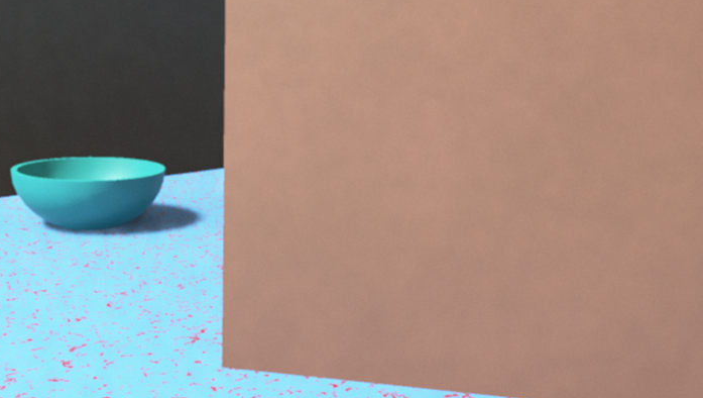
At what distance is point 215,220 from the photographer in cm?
48.3

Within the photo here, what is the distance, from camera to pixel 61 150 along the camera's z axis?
808mm

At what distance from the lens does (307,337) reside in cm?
26.3

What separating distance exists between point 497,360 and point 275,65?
11.5 centimetres

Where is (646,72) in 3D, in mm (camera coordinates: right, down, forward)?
(84, -36, 233)

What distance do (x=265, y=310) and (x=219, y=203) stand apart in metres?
0.28

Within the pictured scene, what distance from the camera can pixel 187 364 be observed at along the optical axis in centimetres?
27.1

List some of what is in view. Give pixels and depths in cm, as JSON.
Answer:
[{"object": "bowl", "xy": [88, 196], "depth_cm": 42.1}]

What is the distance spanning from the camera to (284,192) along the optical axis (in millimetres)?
255

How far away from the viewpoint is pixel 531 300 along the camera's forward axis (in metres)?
0.25

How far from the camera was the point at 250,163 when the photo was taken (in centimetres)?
25.5

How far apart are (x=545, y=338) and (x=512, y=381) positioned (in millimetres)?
17

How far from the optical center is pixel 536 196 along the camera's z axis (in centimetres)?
24.4

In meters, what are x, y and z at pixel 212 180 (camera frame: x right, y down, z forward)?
(-0.108, -0.014, 0.618)

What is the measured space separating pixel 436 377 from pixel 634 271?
0.07 metres
